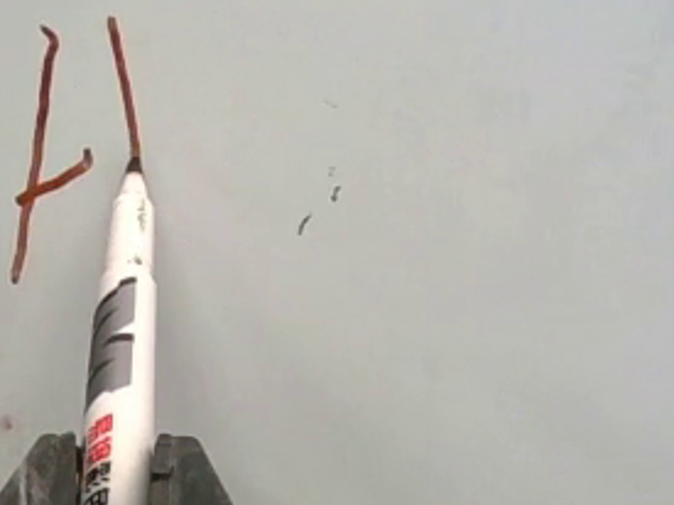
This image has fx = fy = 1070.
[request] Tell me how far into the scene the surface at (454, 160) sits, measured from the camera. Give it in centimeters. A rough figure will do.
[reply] Approximately 19 cm.
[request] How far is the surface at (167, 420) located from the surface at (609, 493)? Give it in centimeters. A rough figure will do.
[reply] Approximately 9 cm.
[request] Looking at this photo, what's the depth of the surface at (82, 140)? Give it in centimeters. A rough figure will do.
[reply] Approximately 19 cm.
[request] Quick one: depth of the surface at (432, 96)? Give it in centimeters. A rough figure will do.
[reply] Approximately 19 cm.
